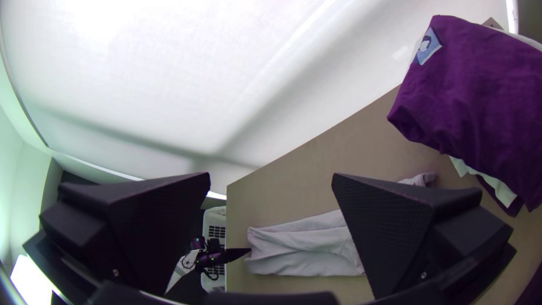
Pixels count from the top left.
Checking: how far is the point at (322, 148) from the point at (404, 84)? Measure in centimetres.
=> ~32.5 centimetres.
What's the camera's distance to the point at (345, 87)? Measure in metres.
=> ~0.505 metres.
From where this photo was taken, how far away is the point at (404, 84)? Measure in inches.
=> ~9.2 inches.
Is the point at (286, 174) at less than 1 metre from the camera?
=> Yes.
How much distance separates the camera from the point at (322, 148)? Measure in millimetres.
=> ~543 millimetres.
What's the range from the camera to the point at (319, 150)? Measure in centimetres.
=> ~54.7 centimetres.
